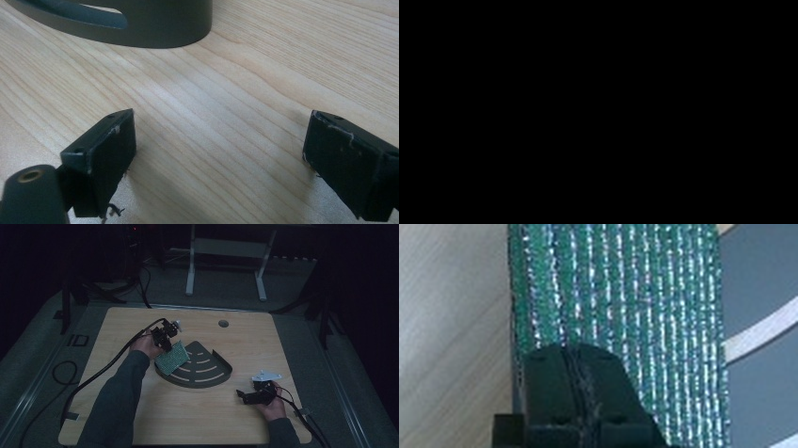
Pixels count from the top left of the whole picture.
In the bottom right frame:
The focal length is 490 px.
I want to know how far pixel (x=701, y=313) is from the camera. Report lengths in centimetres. 16.8 cm
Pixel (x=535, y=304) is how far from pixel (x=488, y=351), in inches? 2.7 in
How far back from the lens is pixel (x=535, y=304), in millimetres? 113 mm
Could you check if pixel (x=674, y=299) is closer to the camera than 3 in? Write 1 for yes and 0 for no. 0
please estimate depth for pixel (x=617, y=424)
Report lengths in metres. 0.081 m
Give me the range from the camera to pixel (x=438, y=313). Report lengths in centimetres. 17.6 cm
